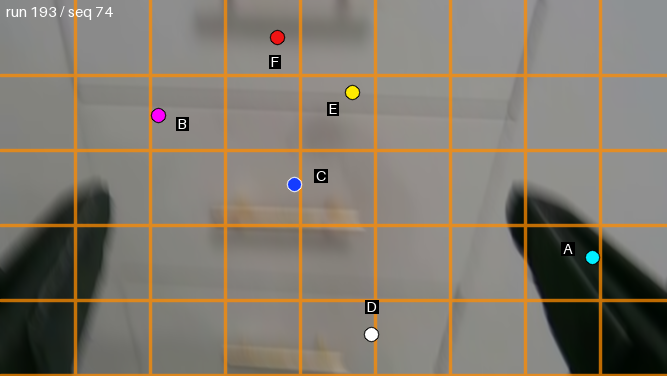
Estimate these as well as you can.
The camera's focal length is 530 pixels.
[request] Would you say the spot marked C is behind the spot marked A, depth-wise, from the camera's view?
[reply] yes
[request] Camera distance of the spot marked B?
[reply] about 509 millimeters
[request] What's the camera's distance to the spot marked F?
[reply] about 469 millimeters
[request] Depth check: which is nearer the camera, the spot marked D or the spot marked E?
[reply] the spot marked E
